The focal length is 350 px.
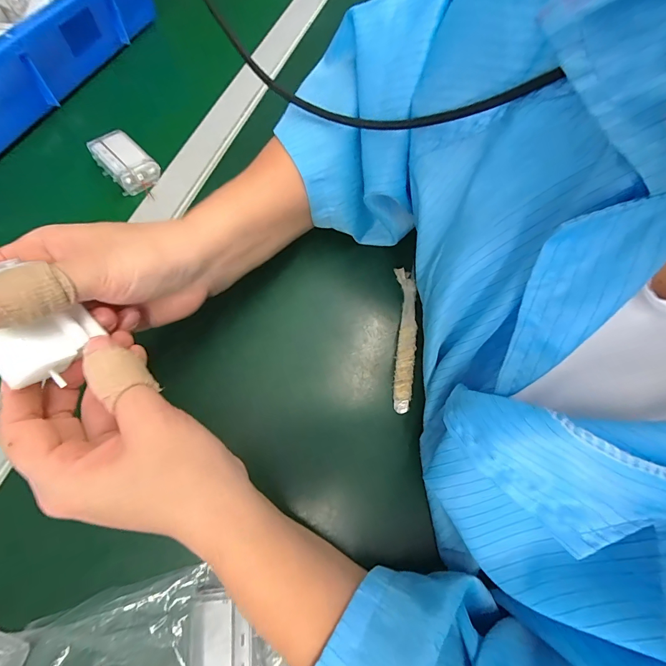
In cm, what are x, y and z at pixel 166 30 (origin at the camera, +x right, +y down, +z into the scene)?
(-21.8, -39.3, 46.2)

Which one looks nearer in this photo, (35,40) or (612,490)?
(612,490)

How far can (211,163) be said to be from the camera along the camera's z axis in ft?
1.14

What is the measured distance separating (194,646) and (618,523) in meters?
0.21

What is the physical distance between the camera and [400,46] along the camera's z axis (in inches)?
8.89

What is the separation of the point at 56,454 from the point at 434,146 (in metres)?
0.26

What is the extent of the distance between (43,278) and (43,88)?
0.33m

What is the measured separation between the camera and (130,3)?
394mm

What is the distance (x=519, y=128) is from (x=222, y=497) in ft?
0.79

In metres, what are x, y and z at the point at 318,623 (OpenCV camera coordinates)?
(-0.007, 0.128, 0.153)

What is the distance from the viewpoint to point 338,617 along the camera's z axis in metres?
0.16

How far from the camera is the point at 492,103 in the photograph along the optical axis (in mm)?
198

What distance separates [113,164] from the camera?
1.046ft

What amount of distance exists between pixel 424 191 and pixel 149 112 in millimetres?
412

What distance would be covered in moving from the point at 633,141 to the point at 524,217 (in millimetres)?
53

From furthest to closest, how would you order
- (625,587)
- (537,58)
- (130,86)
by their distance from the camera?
(130,86), (537,58), (625,587)

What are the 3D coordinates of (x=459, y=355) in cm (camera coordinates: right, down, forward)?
(7.1, 1.3, 20.2)

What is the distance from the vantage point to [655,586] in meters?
0.12

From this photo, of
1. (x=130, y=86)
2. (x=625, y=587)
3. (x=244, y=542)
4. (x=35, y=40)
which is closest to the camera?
(x=625, y=587)

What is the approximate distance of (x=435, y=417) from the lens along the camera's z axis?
0.23 meters

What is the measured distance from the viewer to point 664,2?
121mm

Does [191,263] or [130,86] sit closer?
[191,263]

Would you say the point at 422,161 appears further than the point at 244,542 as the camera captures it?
Yes
